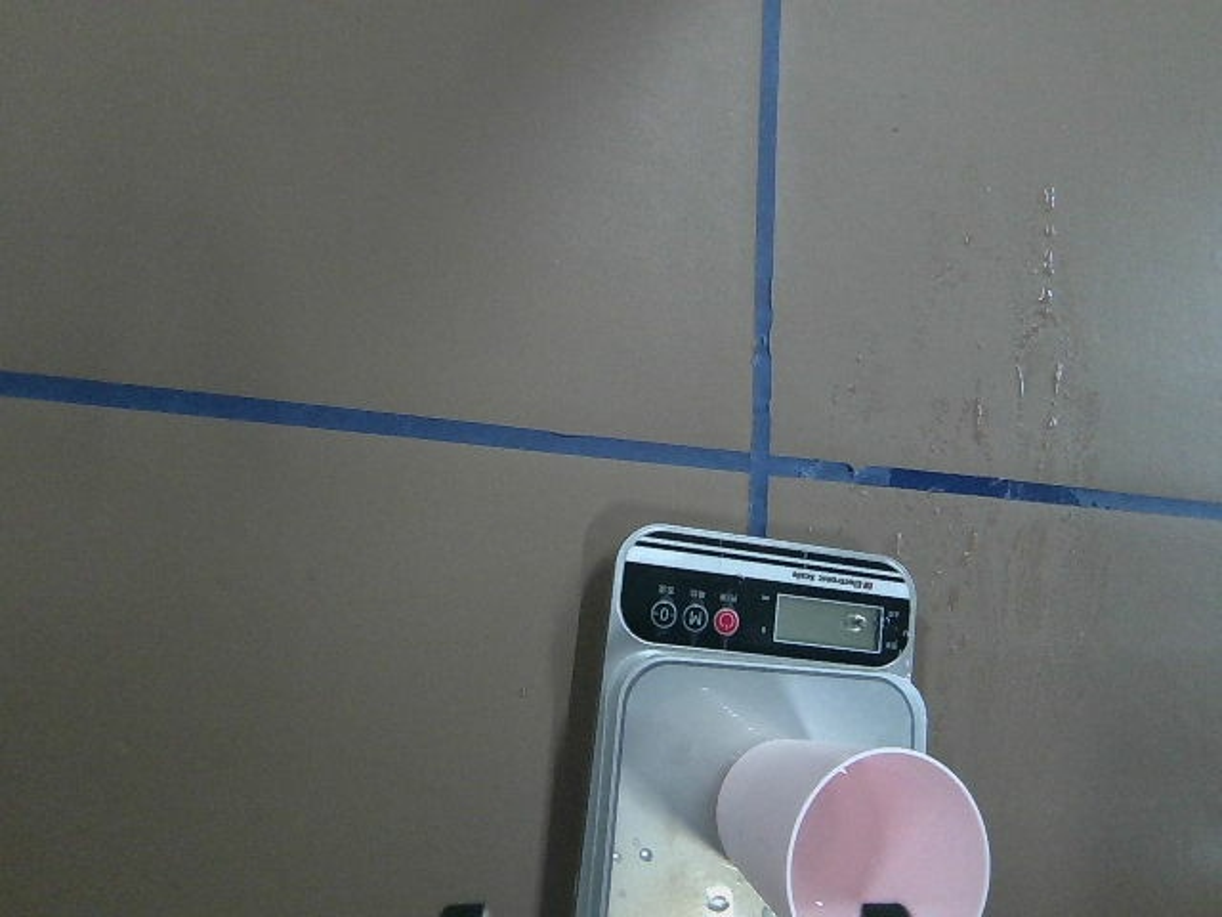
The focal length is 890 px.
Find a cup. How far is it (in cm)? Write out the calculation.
Pixel: (833, 830)
Edge pixels: (718, 828), (984, 828)
Span in the image = 984 − 718 = 266 px
Physical span ≈ 9.8 cm
Depth = focal length × physical span ÷ span in the image = 890 × 9.8 ÷ 266 = 32.8 cm
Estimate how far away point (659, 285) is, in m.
0.42
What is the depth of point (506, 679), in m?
0.38
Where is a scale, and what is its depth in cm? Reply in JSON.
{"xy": [745, 640], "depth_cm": 39.4}
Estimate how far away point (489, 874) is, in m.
0.37
